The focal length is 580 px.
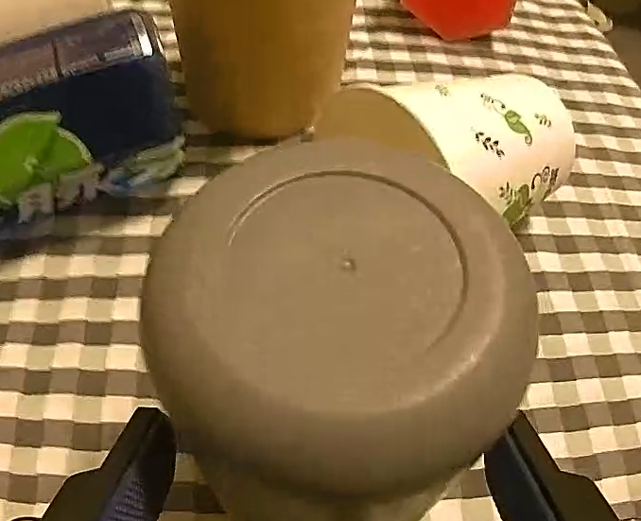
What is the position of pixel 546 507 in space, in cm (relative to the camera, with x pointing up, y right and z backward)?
(-3.8, 3.5, -8.0)

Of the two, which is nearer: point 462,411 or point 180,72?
point 462,411

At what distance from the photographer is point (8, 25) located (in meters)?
0.203

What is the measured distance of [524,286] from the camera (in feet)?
0.288

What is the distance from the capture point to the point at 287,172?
96 mm

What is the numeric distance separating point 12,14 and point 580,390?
0.265 metres

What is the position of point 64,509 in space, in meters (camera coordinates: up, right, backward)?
(-0.039, -0.040, -0.079)

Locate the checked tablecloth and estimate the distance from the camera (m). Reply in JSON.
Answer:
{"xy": [634, 303], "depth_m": 0.209}

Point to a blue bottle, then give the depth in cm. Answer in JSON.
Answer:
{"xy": [39, 132], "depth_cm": 17.5}

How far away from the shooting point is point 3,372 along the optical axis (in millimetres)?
176

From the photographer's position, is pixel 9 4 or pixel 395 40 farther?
pixel 395 40

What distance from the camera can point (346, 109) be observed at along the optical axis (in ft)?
0.595

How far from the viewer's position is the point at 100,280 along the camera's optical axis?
0.202m

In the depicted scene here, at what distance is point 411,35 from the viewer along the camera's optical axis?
0.306 m

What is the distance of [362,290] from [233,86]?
0.162m

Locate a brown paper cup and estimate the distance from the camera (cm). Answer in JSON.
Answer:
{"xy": [261, 19], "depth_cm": 19.5}

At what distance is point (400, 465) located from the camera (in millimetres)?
74

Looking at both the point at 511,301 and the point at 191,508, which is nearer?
the point at 511,301

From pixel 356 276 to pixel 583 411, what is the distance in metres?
0.138

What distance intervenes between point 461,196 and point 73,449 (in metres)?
0.141

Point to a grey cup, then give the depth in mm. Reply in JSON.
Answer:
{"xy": [341, 312], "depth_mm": 82}

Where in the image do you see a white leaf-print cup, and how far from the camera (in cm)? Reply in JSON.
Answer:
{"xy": [474, 142], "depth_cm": 16.6}
